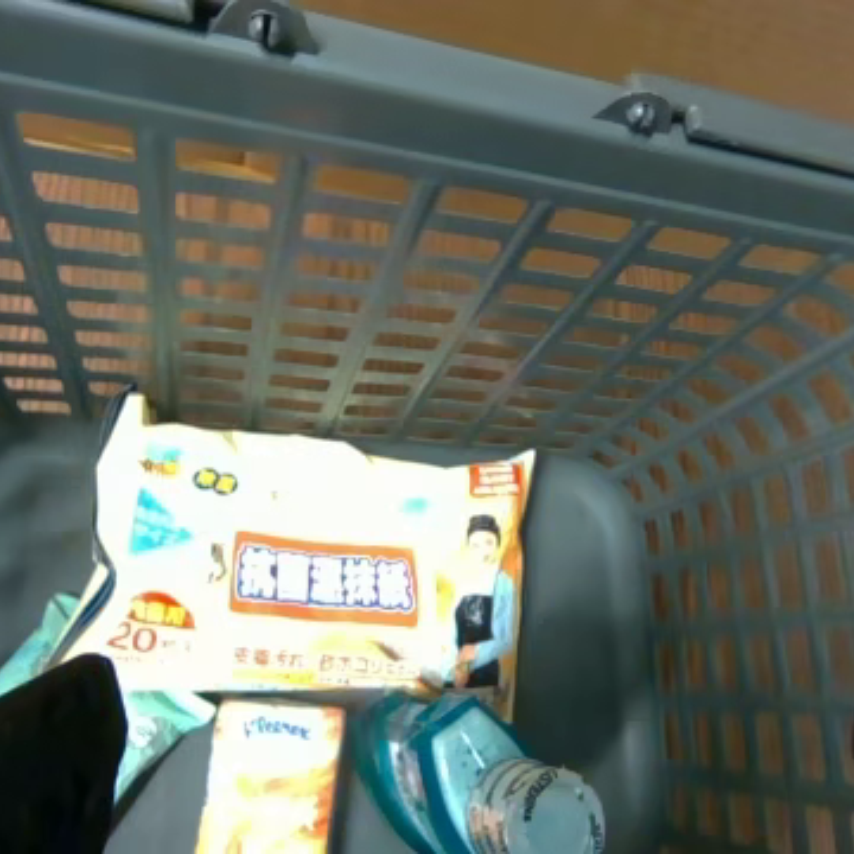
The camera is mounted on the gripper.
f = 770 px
Lining my fingers up with the basket at pixel x=413, y=247 takes a sideways move of 0.023 meters left.
In the photo, the teal packet at pixel x=164, y=712 is found to the left of the gripper.
Depth-wise, along the approach, the teal packet at pixel x=164, y=712 lies in front of the fingers by 0.167 meters.
In this image, the depth of the basket at pixel x=413, y=247 is roughly 0.249 meters.
